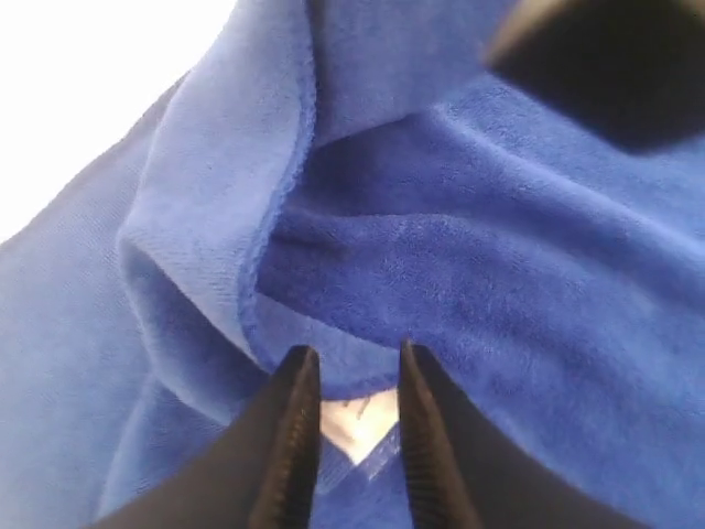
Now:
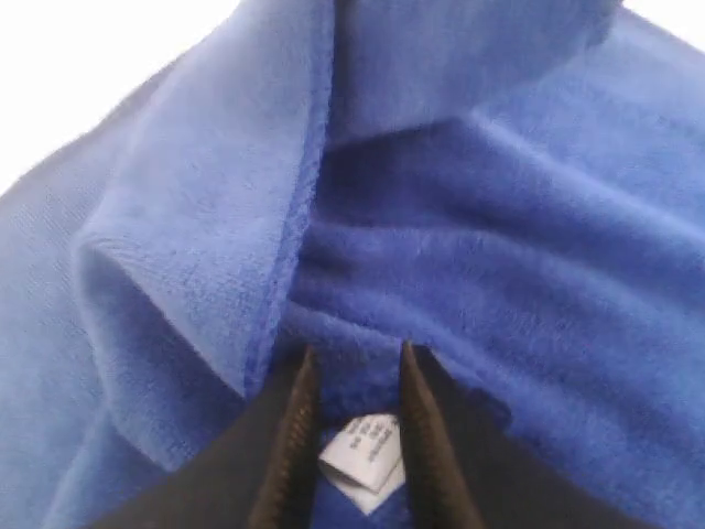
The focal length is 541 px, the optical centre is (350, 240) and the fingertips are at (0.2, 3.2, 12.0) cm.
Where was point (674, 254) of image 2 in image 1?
[602, 227]
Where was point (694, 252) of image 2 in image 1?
[618, 226]
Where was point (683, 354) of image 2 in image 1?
[610, 308]
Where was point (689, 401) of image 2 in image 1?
[611, 346]
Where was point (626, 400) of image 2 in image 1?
[562, 346]
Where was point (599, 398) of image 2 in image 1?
[542, 346]
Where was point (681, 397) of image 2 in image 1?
[605, 343]
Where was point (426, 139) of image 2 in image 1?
[401, 137]
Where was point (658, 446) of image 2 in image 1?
[587, 382]
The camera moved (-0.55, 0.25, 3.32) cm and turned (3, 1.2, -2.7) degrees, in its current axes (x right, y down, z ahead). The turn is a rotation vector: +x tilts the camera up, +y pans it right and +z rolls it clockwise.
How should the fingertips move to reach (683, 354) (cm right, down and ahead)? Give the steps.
In image 1: (610, 308)
Lens distortion: small
Without the rotation = (610, 308) rotated by (-3, -1.2, 2.7) degrees = (594, 348)
Parallax in x = 594 − 683 = -89 px
Pixels from centre = 594 − 350 = 244 px
Depth = (focal length × move right − pixels from centre × move ahead) ÷ parallax = (541 × (-0.55) − 244 × 3.32) ÷ (-89) = (-297.55 − 810.08) ÷ (-89) = -1107.63 ÷ (-89) = 12.4 cm
Right of the camera = (x − centre x) × depth ÷ focal length = (683 − 350) × 12.4 ÷ 541 = 7.6 cm
Down from the camera = (y − centre y) × depth ÷ focal length = (354 − 240) × 12.4 ÷ 541 = 2.6 cm
From the fingertips = (right, down, depth) − fingertips = (7.6, 2.6, 12.4) − (0.2, 3.2, 12.0) = (7.4, -0.6, 0.4) cm
Would closing now pinch that exact spot? no
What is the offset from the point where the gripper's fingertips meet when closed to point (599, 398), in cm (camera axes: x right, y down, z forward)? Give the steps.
In image 1: (542, 346)
Lens distortion: small
Without the rotation = (542, 346) rotated by (-3, -1.2, 2.7) degrees = (526, 384)
Parallax in x = 526 − 599 = -73 px
Pixels from centre = 526 − 350 = 176 px
Depth = (focal length × move right − pixels from centre × move ahead) ÷ parallax = (541 × (-0.55) − 176 × 3.32) ÷ (-73) = (-297.55 − 584.32) ÷ (-73) = -881.87 ÷ (-73) = 12.1 cm
Right of the camera = (x − centre x) × depth ÷ focal length = (599 − 350) × 12.1 ÷ 541 = 5.6 cm
Down from the camera = (y − centre y) × depth ÷ focal length = (398 − 240) × 12.1 ÷ 541 = 3.5 cm
From the fingertips = (right, down, depth) − fingertips = (5.6, 3.5, 12.1) − (0.2, 3.2, 12.0) = (5.4, 0.3, 0.1) cm
Would closing now pinch that exact spot? no
